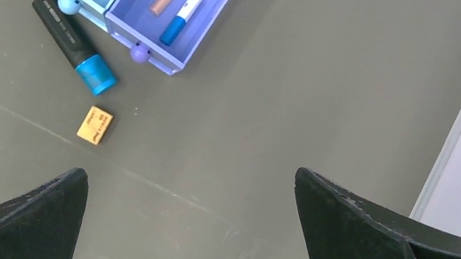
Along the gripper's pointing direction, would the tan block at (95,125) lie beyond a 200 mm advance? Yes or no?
no
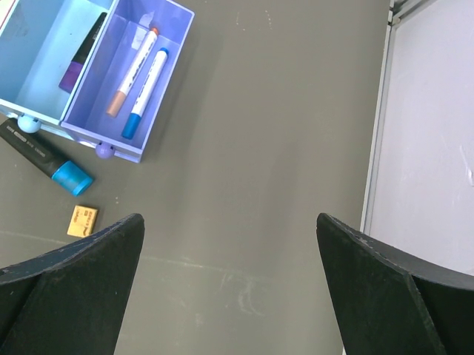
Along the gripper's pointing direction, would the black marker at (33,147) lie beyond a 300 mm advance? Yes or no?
no
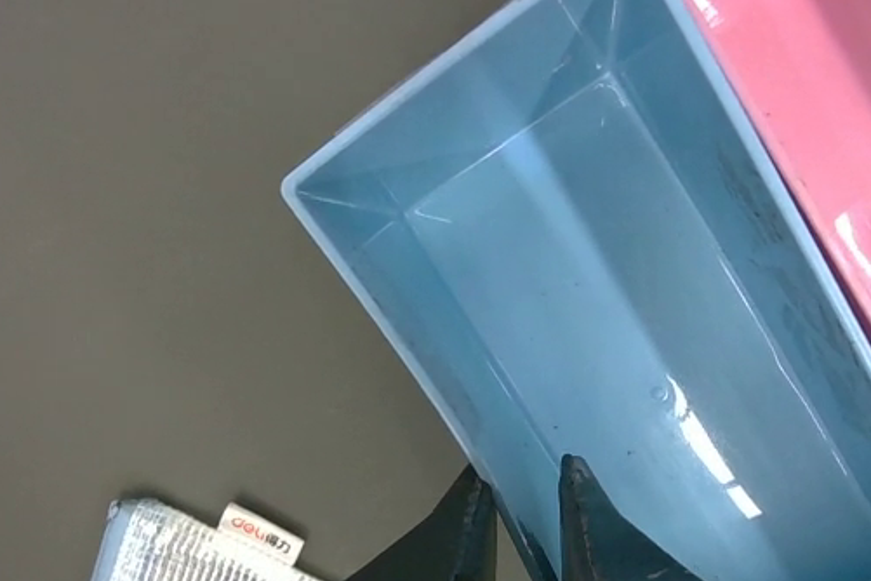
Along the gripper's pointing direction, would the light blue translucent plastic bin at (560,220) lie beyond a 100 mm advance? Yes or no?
no
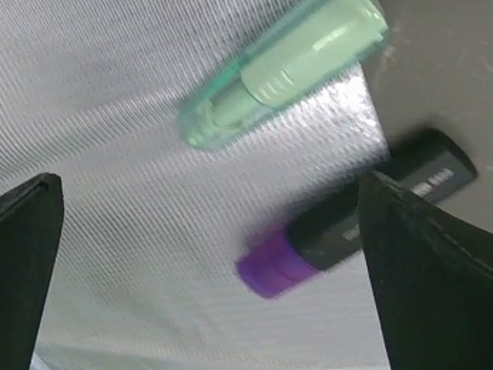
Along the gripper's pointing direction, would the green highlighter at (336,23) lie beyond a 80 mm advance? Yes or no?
no
